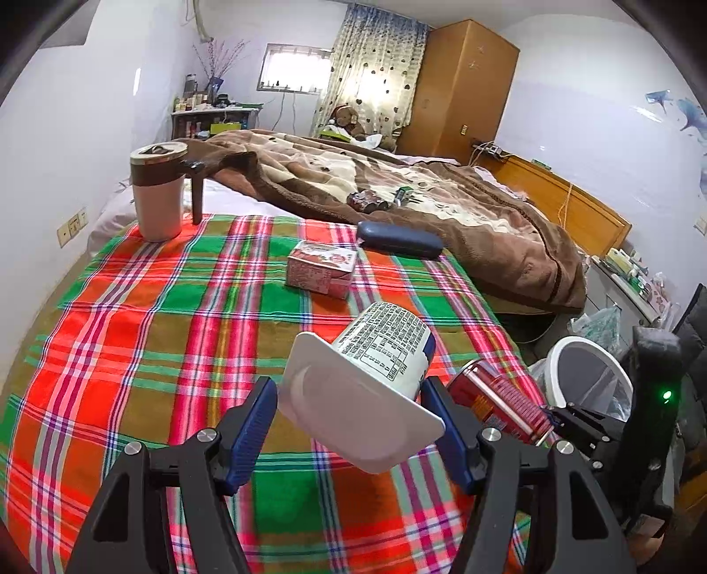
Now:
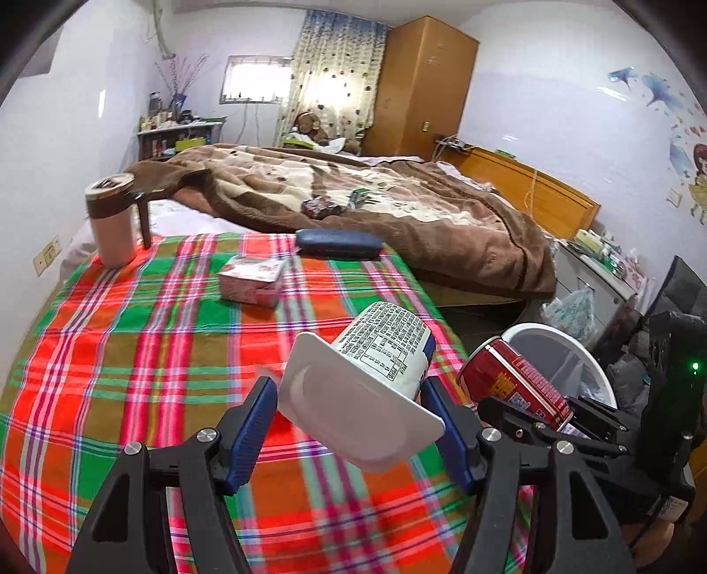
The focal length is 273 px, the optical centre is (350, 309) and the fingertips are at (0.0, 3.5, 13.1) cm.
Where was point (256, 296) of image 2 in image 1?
[330, 285]
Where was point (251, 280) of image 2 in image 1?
[326, 267]
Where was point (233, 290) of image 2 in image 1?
[304, 277]
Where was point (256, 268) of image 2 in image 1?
[328, 256]
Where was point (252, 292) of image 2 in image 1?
[326, 280]
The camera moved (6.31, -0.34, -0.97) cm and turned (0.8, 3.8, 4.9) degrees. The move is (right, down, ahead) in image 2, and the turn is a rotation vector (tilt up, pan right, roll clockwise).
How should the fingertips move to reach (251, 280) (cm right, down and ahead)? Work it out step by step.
In image 1: (326, 267)
Lens distortion: too large to triangulate
Depth: about 28.4 cm
Right of the camera: about -10.9 cm
Down from the camera: about -3.3 cm
From the fingertips = (right, down, depth) - fingertips = (-10.9, -3.3, 28.4) - (0.0, 3.5, 13.1) = (-10.9, -6.8, 15.3) cm
If I closed now, would that point be between the fingertips? no
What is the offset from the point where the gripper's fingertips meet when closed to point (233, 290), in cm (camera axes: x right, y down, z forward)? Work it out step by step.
In image 1: (304, 277)
Lens distortion: too large to triangulate
Depth: about 29.2 cm
Right of the camera: about -13.4 cm
Down from the camera: about -2.2 cm
From the fingertips = (right, down, depth) - fingertips = (-13.4, -2.2, 29.2) - (0.0, 3.5, 13.1) = (-13.4, -5.7, 16.1) cm
If I closed now, would that point be between the fingertips? no
